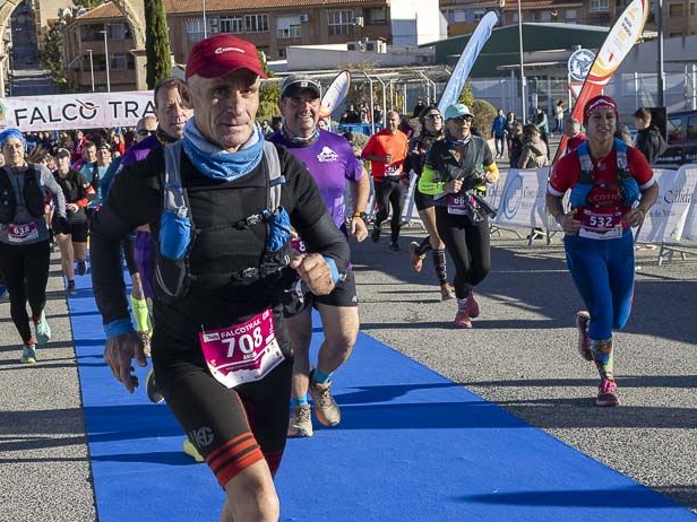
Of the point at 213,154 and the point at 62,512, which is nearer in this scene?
the point at 213,154

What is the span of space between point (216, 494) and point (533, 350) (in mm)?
4077

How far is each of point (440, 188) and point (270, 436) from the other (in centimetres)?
647

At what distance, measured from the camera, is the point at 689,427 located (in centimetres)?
671

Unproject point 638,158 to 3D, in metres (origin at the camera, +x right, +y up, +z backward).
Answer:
(1.84, 0.65, -7.20)

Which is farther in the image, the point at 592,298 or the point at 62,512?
the point at 592,298

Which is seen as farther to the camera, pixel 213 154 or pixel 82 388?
pixel 82 388

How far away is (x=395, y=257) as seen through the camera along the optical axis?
1638cm

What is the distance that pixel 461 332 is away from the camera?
10140 millimetres

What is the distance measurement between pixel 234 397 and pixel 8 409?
4.76 metres

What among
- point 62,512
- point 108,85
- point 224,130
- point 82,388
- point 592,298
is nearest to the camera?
point 224,130

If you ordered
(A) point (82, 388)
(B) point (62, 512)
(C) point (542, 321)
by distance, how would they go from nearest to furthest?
(B) point (62, 512) → (A) point (82, 388) → (C) point (542, 321)

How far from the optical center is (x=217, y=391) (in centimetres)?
365

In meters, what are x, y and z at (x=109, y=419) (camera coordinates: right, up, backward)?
(-1.64, -1.09, -7.53)

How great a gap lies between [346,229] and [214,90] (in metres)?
4.02

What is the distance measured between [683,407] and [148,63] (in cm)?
4901

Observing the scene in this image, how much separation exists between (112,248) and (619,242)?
4.06 m

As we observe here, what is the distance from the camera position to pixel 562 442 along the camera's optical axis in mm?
6518

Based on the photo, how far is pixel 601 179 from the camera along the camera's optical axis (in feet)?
23.2

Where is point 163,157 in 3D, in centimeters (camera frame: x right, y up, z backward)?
(-62, 35, -367)

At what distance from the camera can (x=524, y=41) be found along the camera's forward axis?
179ft

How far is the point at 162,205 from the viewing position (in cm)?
369

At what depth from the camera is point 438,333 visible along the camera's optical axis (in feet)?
33.3
